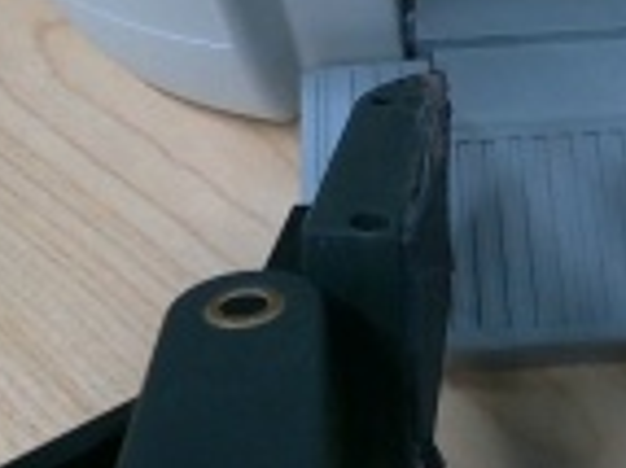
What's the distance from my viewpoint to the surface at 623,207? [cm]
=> The depth is 9.5 cm.
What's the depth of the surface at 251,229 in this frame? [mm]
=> I'd estimate 131 mm.
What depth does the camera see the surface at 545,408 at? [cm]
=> Its depth is about 10.9 cm.
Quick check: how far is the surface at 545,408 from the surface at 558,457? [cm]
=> approx 0.6 cm
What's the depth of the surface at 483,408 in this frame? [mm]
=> The depth is 110 mm.
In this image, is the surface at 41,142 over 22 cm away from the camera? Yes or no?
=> No.
